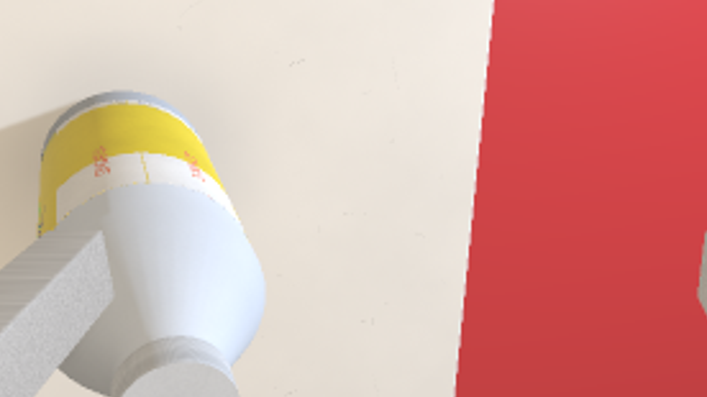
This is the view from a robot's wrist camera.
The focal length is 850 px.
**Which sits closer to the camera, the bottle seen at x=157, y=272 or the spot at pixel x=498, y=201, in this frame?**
bottle seen at x=157, y=272

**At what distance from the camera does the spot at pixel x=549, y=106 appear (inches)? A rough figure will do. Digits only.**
46

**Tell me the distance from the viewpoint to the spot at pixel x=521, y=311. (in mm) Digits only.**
1271

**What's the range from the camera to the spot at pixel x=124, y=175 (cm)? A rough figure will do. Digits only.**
28

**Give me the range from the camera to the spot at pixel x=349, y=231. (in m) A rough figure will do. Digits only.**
0.43

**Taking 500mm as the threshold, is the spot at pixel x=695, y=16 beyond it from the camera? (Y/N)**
Y

